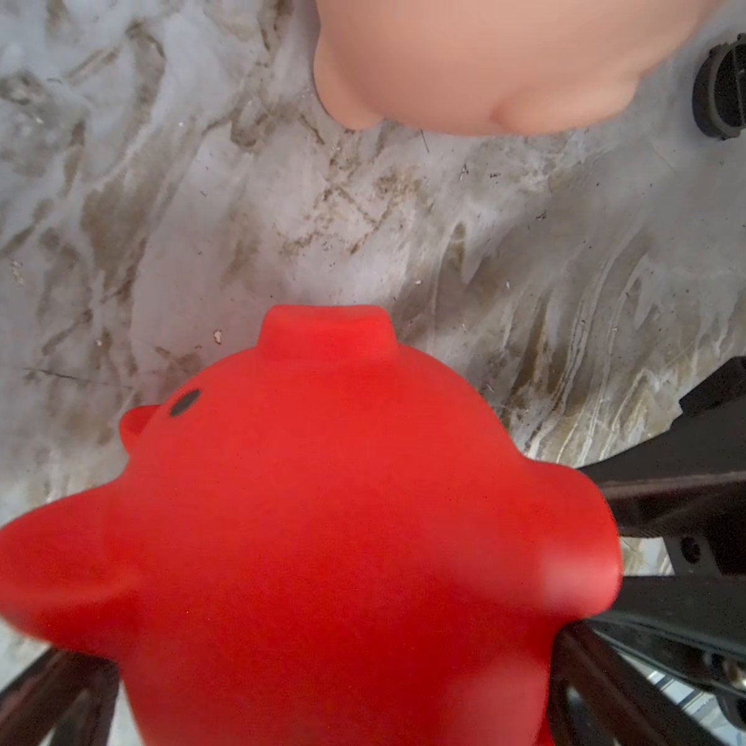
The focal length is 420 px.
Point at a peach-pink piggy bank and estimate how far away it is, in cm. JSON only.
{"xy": [447, 66], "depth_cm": 8.5}
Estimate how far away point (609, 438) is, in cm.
20.2
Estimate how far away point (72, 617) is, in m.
0.066
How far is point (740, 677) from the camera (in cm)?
9.9
